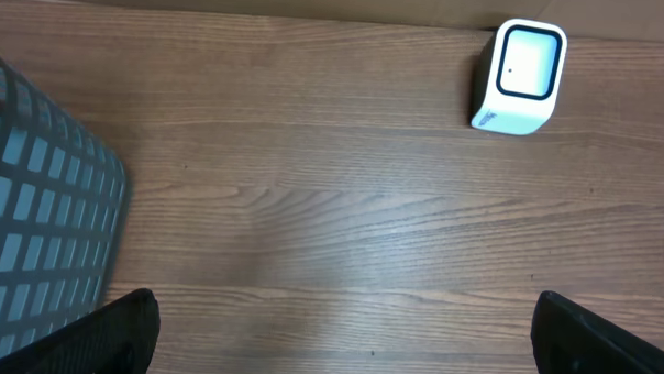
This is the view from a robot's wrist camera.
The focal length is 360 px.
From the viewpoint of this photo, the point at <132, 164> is 46.5 centimetres away.
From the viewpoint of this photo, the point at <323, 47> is 50.9 centimetres away.
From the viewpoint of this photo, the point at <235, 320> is 42.9 centimetres away.
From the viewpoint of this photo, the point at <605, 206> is 47.2 centimetres away.
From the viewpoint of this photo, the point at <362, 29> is 51.7 centimetres away.
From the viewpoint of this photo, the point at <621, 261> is 45.7 centimetres away.
